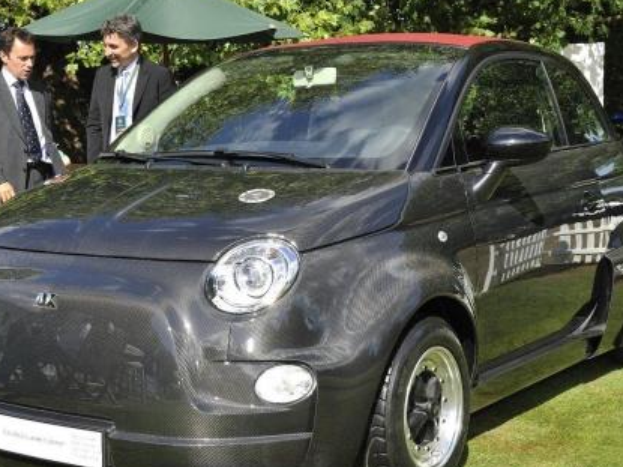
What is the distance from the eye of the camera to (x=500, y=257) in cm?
458

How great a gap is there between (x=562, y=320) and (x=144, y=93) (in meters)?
3.28

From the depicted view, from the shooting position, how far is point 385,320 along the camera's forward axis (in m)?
3.81

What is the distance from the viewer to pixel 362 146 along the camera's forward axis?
4.45 metres

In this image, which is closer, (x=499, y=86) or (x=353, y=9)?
(x=499, y=86)

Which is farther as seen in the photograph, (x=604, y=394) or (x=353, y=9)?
(x=353, y=9)

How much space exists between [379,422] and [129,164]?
1657 millimetres

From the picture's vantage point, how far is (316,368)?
12.0ft

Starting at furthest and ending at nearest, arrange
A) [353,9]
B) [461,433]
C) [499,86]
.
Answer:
1. [353,9]
2. [499,86]
3. [461,433]

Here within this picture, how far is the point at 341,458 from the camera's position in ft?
12.4

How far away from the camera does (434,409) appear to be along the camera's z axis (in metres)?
4.21

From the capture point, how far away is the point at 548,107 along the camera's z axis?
5458mm

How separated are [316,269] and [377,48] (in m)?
1.71

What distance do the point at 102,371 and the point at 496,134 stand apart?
6.17 feet

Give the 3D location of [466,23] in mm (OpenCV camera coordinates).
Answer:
(2354, -3202, 17298)

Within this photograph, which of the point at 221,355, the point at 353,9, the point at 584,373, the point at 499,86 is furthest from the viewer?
the point at 353,9

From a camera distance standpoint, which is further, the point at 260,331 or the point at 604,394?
the point at 604,394

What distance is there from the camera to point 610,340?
5561mm

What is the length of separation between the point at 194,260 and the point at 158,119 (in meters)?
1.68

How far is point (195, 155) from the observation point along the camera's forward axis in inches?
184

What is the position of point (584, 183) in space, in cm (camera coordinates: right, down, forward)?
(129, -23, 537)

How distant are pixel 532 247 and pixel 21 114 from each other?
3.77 meters

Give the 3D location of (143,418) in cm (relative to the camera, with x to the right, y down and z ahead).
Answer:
(-54, 59, 363)
